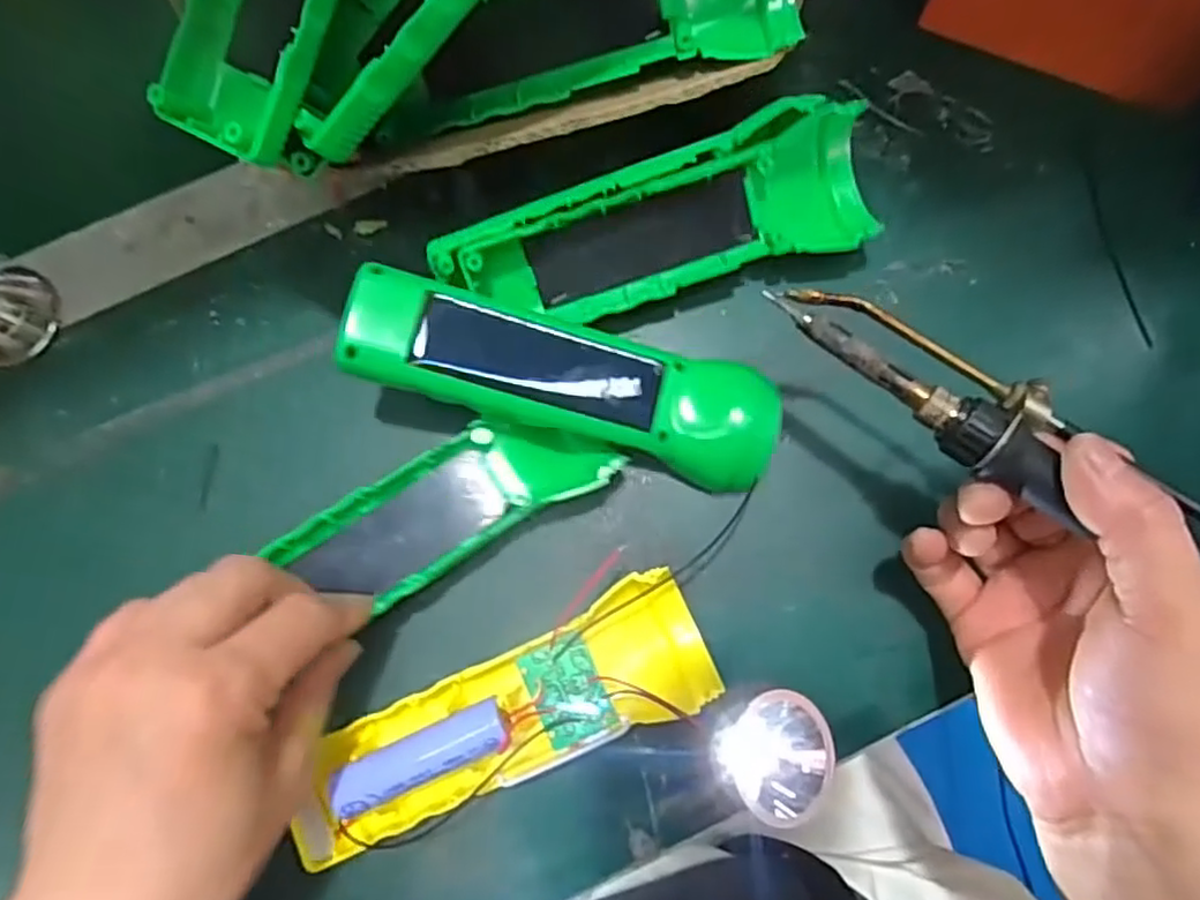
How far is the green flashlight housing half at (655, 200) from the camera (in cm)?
29.6
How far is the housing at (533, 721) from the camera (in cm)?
27.2
